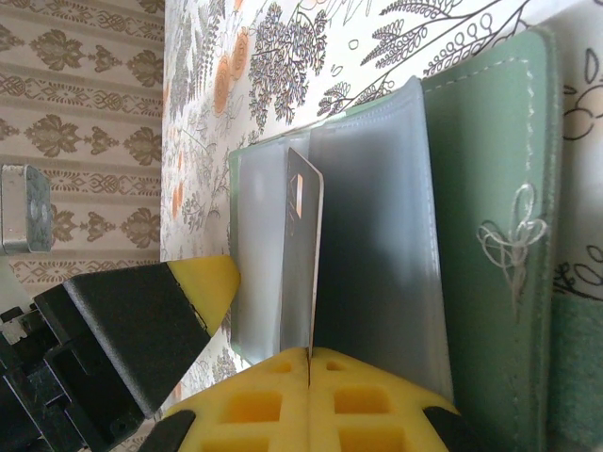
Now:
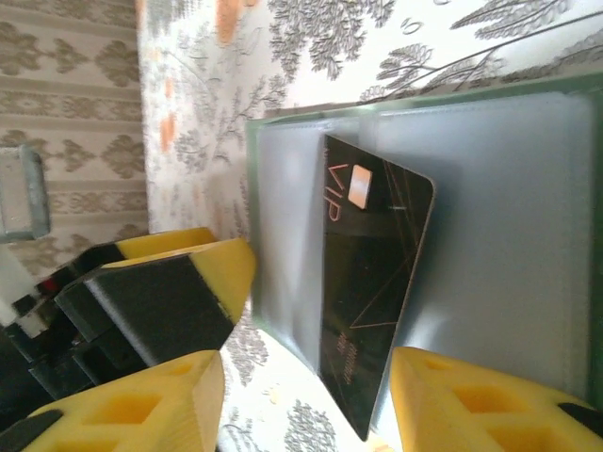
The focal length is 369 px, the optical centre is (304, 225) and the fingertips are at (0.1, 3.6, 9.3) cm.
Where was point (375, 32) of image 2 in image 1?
[315, 80]
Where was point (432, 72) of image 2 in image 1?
[351, 101]
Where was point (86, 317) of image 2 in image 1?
[61, 319]
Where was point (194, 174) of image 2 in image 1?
[194, 233]
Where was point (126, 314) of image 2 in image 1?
[100, 317]
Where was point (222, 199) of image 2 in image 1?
[214, 250]
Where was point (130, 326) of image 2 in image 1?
[102, 329]
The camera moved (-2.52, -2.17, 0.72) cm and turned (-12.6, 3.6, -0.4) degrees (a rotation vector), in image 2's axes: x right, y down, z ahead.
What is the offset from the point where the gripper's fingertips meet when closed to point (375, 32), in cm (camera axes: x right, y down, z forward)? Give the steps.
In image 1: (315, 80)
Lens distortion: small
Corrected for the turn = (315, 80) rotated by (12.6, -3.6, 0.4) degrees = (293, -24)
Disparity in x = 293 − 375 = -82 px
Pixels from centre = 293 − 304 = -11 px
Depth = (focal length × move right − pixels from centre × move ahead) ÷ disparity = (369 × (-2.52) − (-11) × 0.72) ÷ (-82) = (-929.88 − (-7.92)) ÷ (-82) = -921.96 ÷ (-82) = 11.2 cm
Right of the camera = (x − centre x) × depth ÷ focal length = (375 − 304) × 11.2 ÷ 369 = 2.2 cm
Down from the camera = (y − centre y) × depth ÷ focal length = (32 − 225) × 11.2 ÷ 369 = -5.9 cm
From the fingertips = (right, down, depth) − fingertips = (2.2, -5.9, 11.2) − (0.1, 3.6, 9.3) = (2.1, -9.5, 1.9) cm
Is that point where the fingertips would close? no
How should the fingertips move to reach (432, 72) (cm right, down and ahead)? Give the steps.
In image 1: (351, 101)
Lens distortion: small
Corrected for the turn = (351, 101) rotated by (12.6, -3.6, 0.4) degrees = (333, 3)
Disparity in x = 333 − 432 = -99 px
Pixels from centre = 333 − 304 = 29 px
Depth = (focal length × move right − pixels from centre × move ahead) ÷ disparity = (369 × (-2.52) − 29 × 0.72) ÷ (-99) = (-929.88 − 20.88) ÷ (-99) = -950.76 ÷ (-99) = 9.6 cm
Right of the camera = (x − centre x) × depth ÷ focal length = (432 − 304) × 9.6 ÷ 369 = 3.3 cm
Down from the camera = (y − centre y) × depth ÷ focal length = (72 − 225) × 9.6 ÷ 369 = -4.0 cm
From the fingertips = (right, down, depth) − fingertips = (3.3, -4.0, 9.6) − (0.1, 3.6, 9.3) = (3.2, -7.6, 0.3) cm
Is that point where the fingertips would close? no
